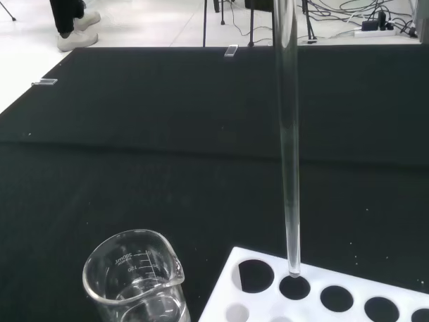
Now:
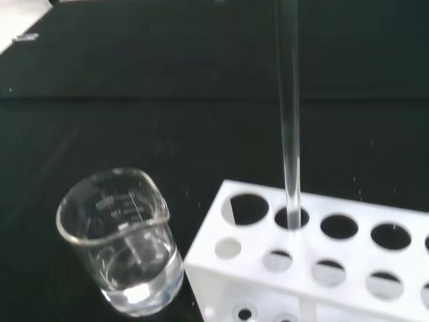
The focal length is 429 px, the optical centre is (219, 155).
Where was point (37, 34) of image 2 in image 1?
[56, 80]
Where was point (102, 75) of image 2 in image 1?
[117, 124]
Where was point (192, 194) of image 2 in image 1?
[199, 250]
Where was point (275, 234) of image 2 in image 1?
[280, 304]
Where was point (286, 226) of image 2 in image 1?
[289, 296]
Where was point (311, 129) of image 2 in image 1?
[310, 192]
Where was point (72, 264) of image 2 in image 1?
[84, 313]
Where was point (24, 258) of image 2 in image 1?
[39, 304]
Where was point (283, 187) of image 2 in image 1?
[284, 248]
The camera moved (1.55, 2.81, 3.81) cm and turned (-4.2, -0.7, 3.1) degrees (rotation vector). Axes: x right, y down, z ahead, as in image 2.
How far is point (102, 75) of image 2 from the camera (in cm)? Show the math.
In image 1: (117, 124)
Lens distortion: small
Corrected for the turn = (117, 124) rotated by (4.2, 0.7, -3.1) degrees = (119, 98)
Shift in y = 98 − 75 = 23 px
Pixels from centre = 98 − 155 = -57 px
Depth = (focal length × move down − pixels from centre × move ahead) ÷ shift = (429 × 2.81 − (-57) × 3.81) ÷ 23 = (1205.49 − (-217.17)) ÷ 23 = 1422.66 ÷ 23 = 61.9 cm
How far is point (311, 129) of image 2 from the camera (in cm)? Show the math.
In image 1: (310, 192)
Lens distortion: small
Corrected for the turn = (310, 192) rotated by (4.2, 0.7, -3.1) degrees = (316, 155)
Shift in y = 155 − 129 = 26 px
Pixels from centre = 155 − 155 = 0 px
Depth = (focal length × move down − pixels from centre × move ahead) ÷ shift = (429 × 2.81 − 0 × 3.81) ÷ 26 = (1205.49 − 0) ÷ 26 = 1205.49 ÷ 26 = 46.4 cm
